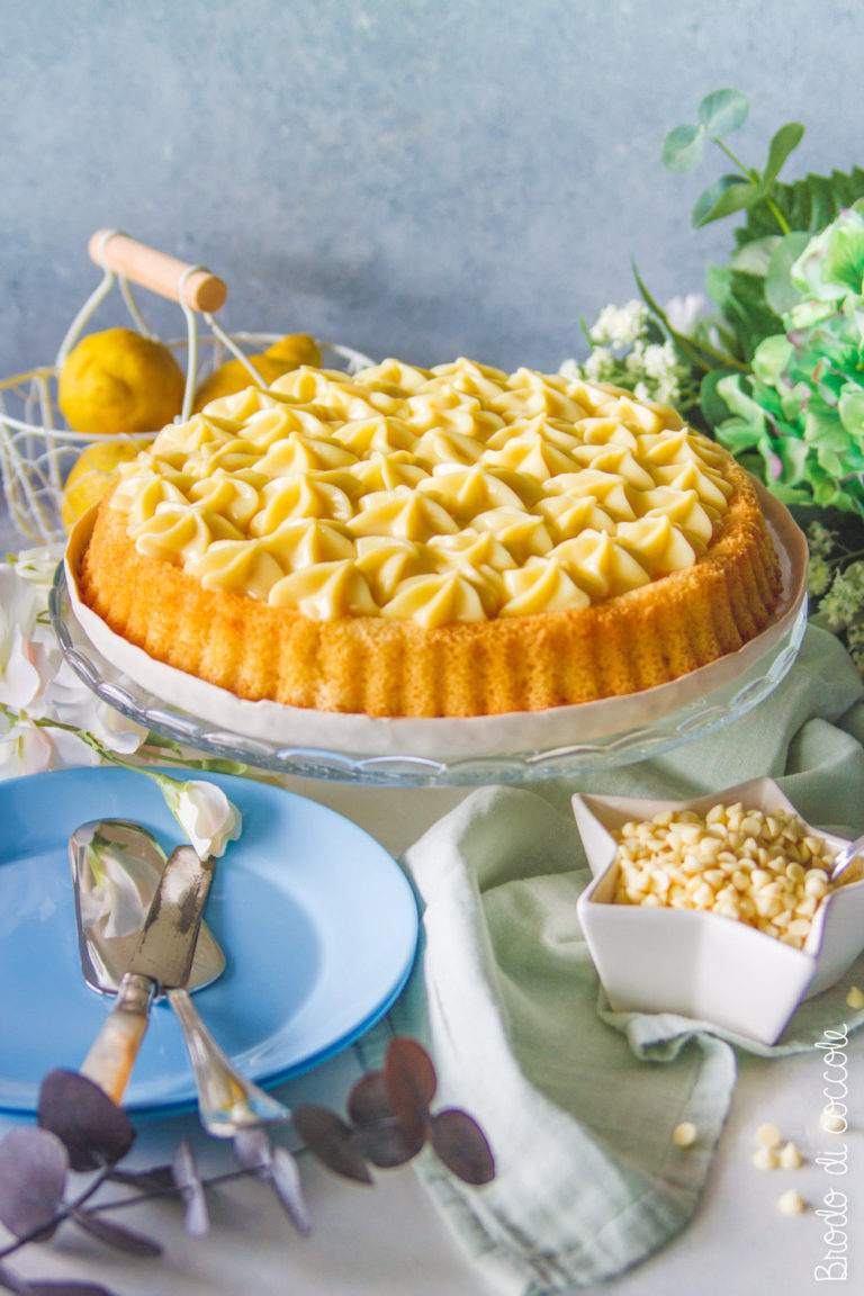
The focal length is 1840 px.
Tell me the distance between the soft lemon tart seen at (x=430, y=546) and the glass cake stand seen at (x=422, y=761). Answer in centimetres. 11.1cm.
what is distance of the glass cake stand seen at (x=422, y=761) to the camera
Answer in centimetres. 70.7cm.
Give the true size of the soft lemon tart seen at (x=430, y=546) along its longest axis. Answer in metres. 0.292m.
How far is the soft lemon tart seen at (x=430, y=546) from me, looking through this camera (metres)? 0.776m.
